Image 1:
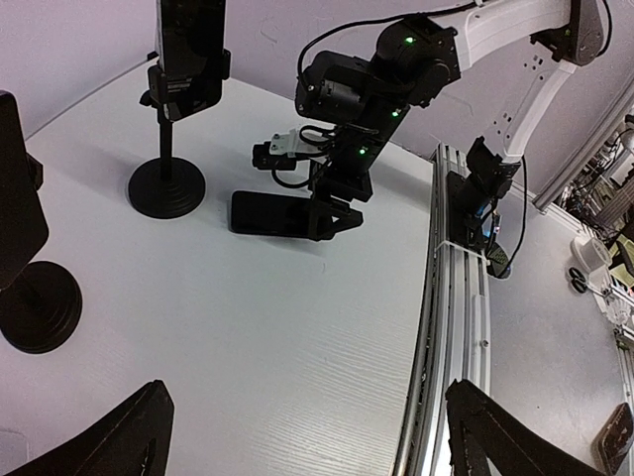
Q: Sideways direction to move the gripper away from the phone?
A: right
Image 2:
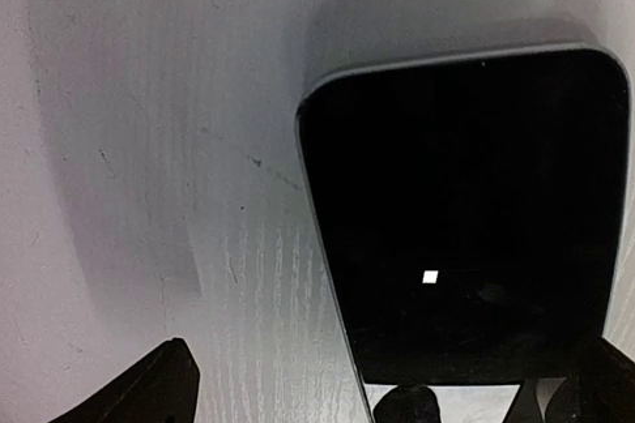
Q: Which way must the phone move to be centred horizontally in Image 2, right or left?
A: left
